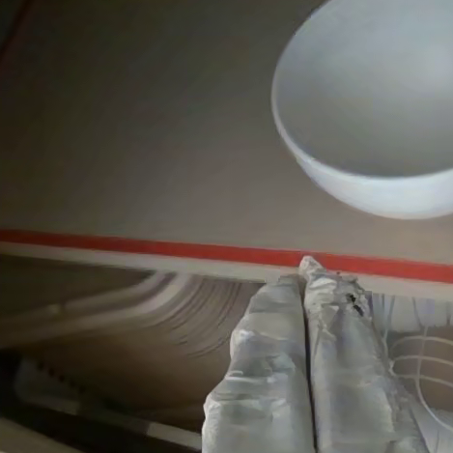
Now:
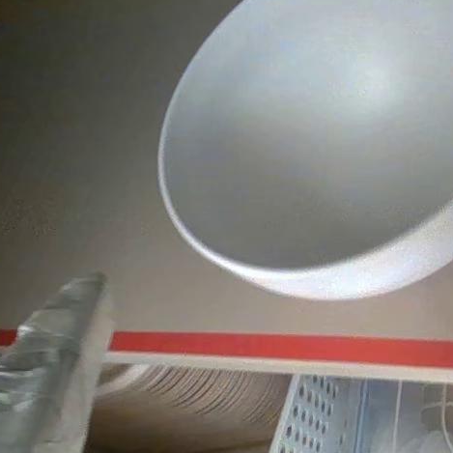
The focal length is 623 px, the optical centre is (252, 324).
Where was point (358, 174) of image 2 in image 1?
[416, 133]
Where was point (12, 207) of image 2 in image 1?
[83, 132]
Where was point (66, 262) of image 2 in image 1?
[137, 182]
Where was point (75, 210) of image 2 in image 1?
[148, 140]
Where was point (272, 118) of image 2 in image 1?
[354, 80]
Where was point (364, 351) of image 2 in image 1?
[402, 268]
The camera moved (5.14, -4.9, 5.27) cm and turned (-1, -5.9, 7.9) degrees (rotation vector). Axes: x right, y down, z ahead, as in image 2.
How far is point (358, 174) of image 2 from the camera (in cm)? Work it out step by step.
Match in image 1: (416, 133)
Lens distortion: small
With the camera's turn undone = (416, 133) rotated by (1, 5.9, -7.9) degrees = (458, 89)
Shift in x = 458 - 358 = 100 px
Pixels from centre = 458 - 252 = 206 px
Depth = (focal length * move right - pixels from centre * move ahead) / shift = (623 * 5.14 - 206 * 5.27) / 100 = (3202.22 - 1085.62) / 100 = 2116.6 / 100 = 21.2 cm
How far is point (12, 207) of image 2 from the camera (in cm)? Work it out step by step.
Match in image 1: (83, 132)
Lens distortion: small
With the camera's turn undone = (83, 132) rotated by (1, 5.9, -7.9) degrees = (125, 145)
Shift in x = 125 - 12 = 113 px
Pixels from centre = 125 - 252 = -127 px
Depth = (focal length * move right - pixels from centre * move ahead) / shift = (623 * 5.14 - (-127) * 5.27) / 113 = (3202.22 - (-669.29)) / 113 = 3871.51 / 113 = 34.3 cm
